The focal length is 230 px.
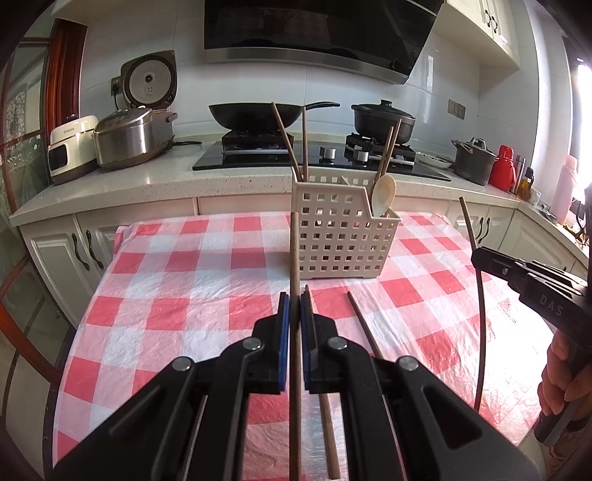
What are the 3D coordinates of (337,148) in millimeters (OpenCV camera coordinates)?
(158, -355, 796)

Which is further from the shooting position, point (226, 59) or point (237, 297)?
point (226, 59)

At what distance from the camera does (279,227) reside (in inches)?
18.36

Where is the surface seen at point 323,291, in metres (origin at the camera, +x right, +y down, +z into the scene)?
(0.041, 0.068, 0.321)

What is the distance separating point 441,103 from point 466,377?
1.431 metres

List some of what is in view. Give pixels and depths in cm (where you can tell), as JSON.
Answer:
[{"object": "kitchen counter", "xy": [148, 181], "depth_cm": 42.7}, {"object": "wok", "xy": [259, 114], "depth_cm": 56.1}, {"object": "red flask", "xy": [501, 166]}, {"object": "brown wooden chopstick", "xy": [294, 251]}, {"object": "white slotted utensil basket", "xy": [340, 236], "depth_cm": 30.1}, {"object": "checked cloth", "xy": [185, 296], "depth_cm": 28.9}]

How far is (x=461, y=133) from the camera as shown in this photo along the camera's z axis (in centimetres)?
108.9

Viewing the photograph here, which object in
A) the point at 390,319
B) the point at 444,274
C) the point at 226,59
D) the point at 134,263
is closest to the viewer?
the point at 390,319

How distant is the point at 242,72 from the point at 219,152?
1.552 ft

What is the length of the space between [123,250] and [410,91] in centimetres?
138.7

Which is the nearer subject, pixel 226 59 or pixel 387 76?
pixel 226 59

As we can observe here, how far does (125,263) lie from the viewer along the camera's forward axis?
33.0 cm

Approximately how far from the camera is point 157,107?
0.699 metres

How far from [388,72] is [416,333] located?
107.0 centimetres

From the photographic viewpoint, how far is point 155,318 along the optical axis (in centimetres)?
24.9

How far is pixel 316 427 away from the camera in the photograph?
0.524ft

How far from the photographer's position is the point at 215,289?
1.004 ft

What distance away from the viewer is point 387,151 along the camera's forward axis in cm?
32.1
